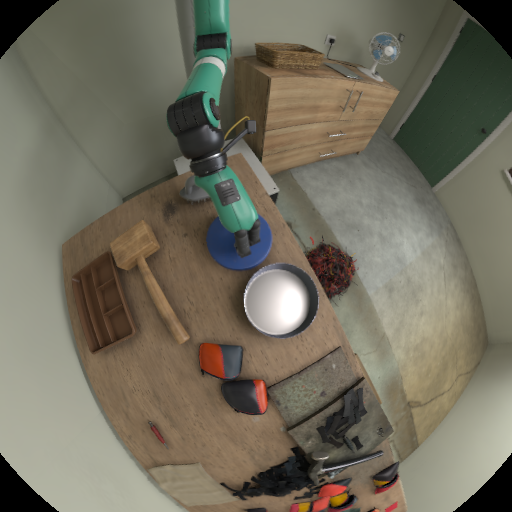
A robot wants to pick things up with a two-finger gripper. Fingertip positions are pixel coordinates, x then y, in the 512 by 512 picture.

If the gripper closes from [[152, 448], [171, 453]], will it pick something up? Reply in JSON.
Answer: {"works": false, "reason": "misses"}

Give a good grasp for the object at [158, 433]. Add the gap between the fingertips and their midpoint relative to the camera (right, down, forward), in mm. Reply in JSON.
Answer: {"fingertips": [[149, 432], [170, 438]], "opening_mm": 60, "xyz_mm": [-252, 470, 310]}

